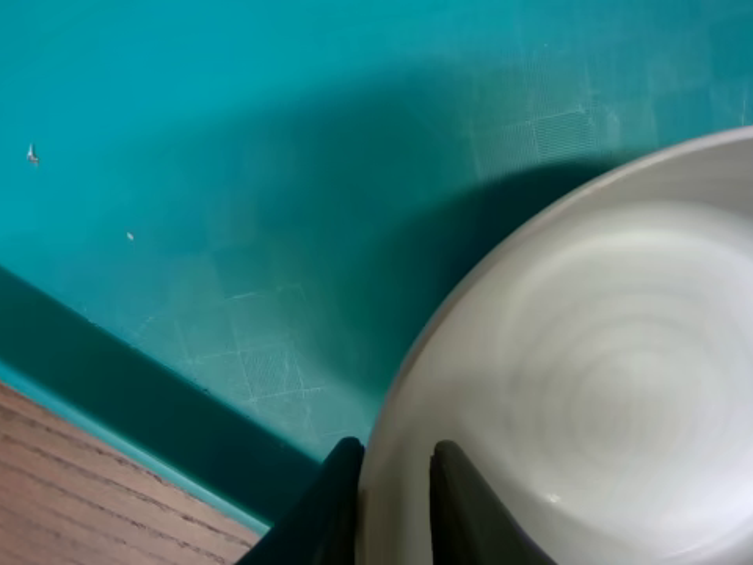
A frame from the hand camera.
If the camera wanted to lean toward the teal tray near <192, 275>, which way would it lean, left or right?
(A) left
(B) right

(A)

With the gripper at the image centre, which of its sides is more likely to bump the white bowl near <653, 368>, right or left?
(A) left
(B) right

(B)

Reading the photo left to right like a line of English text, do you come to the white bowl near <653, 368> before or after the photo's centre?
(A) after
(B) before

(A)

